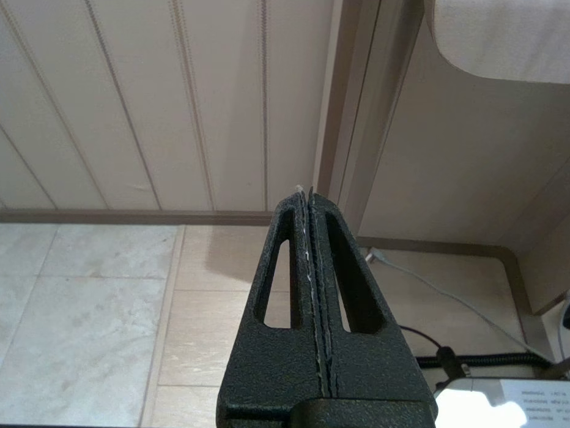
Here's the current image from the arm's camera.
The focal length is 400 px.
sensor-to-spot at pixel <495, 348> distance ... 0.790 m.
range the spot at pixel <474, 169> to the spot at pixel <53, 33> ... 0.728 m.
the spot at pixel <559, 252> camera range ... 0.782 m.
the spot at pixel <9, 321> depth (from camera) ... 0.784 m.
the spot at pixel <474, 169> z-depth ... 0.723 m.
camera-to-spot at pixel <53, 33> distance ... 0.581 m.
